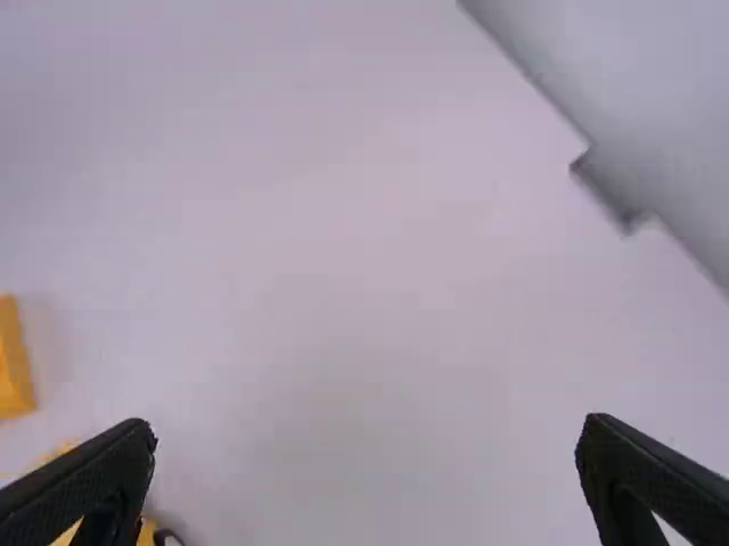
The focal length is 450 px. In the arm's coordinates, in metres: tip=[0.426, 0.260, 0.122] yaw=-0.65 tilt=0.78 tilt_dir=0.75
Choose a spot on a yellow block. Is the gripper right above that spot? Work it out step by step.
Yellow block: pixel (16, 386)
Spot straight below the gripper: (321, 431)
Error right in the image ≈ -0.149 m
Error up in the image ≈ 0.021 m
Image right, in the arm's axes = (cos(yaw), sin(yaw)) = (cos(-0.65), sin(-0.65)) = (0.796, -0.605)
Image up, in the arm's axes = (-sin(yaw), cos(yaw)) = (0.605, 0.796)
Move = error right × image right + error up × image up = -0.149 × (0.796, -0.605) + 0.021 × (0.605, 0.796) = (-0.106, 0.107) m
Target = tip + move = (0.426, 0.260) + (-0.106, 0.107) = (0.320, 0.367) m
Distance to move = √((-0.106)² + 0.107²) = 0.151 m
Lined up (within 0.02 m)? 0.151 ≥ 0.02, so no
